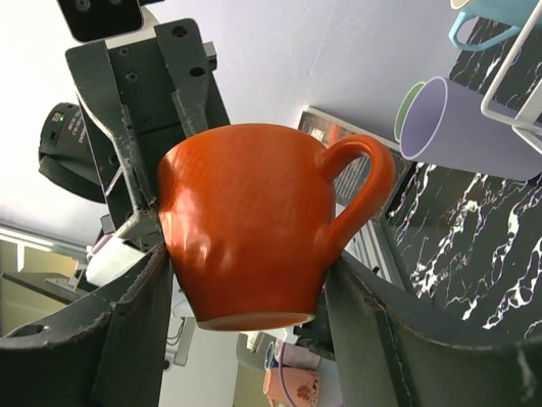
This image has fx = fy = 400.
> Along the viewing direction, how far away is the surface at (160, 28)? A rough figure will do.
0.20 meters.
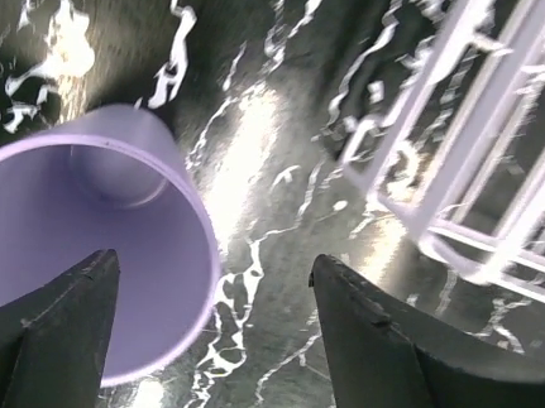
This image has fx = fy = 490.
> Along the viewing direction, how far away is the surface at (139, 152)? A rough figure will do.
0.14 meters.
